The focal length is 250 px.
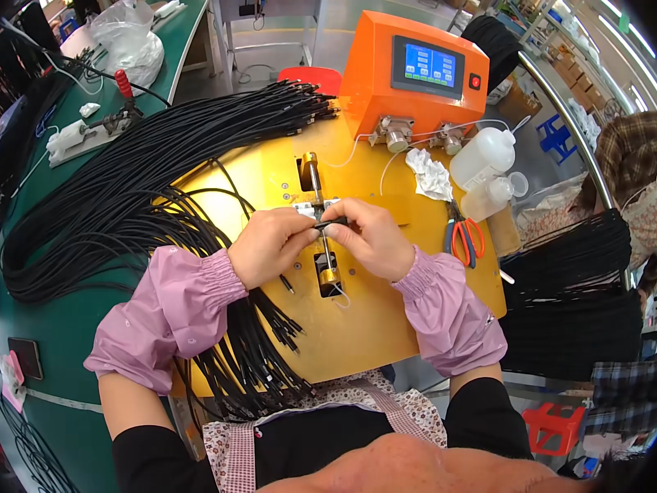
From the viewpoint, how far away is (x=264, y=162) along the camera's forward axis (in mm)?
368

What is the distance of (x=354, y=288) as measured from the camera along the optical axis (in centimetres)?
34.3

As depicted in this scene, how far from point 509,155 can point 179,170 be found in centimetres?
52.1

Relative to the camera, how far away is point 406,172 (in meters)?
0.410

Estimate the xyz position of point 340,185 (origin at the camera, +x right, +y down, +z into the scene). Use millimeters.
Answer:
(18, -93, 378)

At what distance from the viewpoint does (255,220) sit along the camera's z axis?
24.3cm

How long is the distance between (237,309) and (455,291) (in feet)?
0.827

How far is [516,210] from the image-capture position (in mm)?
836

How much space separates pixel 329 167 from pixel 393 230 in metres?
0.177

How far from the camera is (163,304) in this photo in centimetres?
19.8

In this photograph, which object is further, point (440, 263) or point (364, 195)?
point (364, 195)

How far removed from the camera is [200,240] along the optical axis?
0.302 meters

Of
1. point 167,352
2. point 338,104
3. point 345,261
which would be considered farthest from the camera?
point 338,104

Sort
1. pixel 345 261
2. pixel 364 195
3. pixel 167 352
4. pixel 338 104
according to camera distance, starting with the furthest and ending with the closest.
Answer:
pixel 338 104, pixel 364 195, pixel 345 261, pixel 167 352

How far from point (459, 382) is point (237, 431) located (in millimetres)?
280

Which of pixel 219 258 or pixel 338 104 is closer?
pixel 219 258

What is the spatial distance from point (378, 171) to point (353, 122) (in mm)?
112

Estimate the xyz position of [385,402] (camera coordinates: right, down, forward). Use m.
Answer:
(0.076, 0.200, 0.276)

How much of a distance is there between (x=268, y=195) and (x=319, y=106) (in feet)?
0.596

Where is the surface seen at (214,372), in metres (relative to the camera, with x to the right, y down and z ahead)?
(-0.142, 0.159, 0.267)

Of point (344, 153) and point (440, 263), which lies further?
point (344, 153)

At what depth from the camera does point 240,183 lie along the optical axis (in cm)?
35.0

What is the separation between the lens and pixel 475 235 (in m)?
0.397
